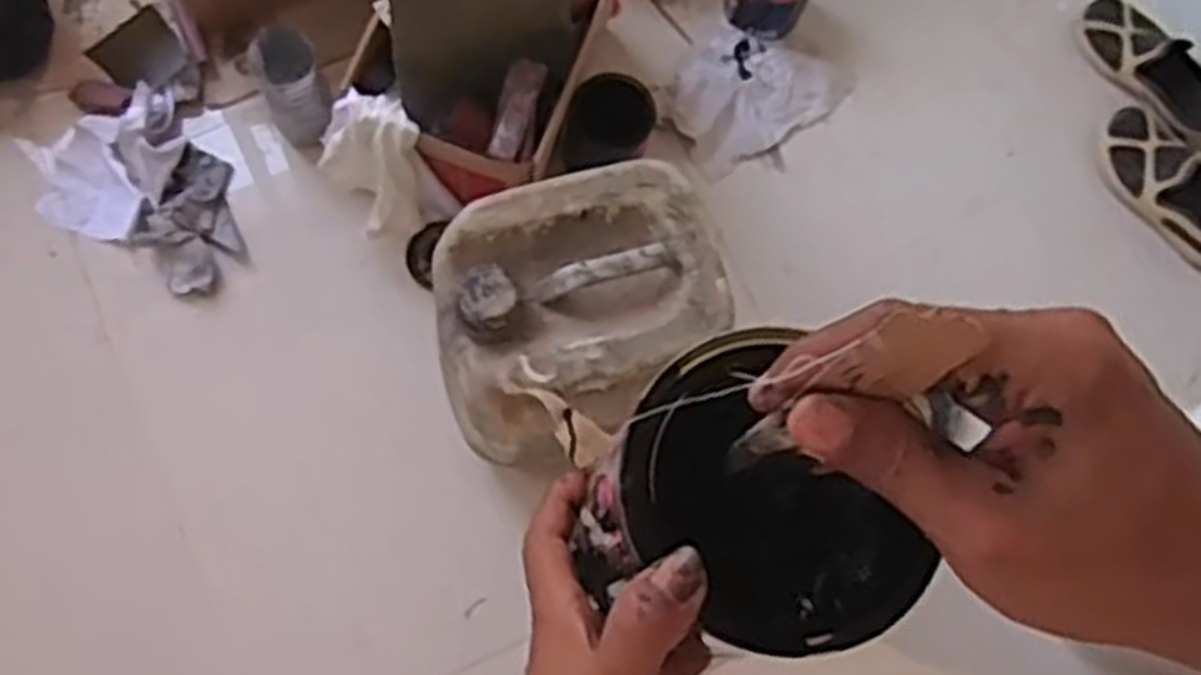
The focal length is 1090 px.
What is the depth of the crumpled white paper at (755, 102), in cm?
149.1
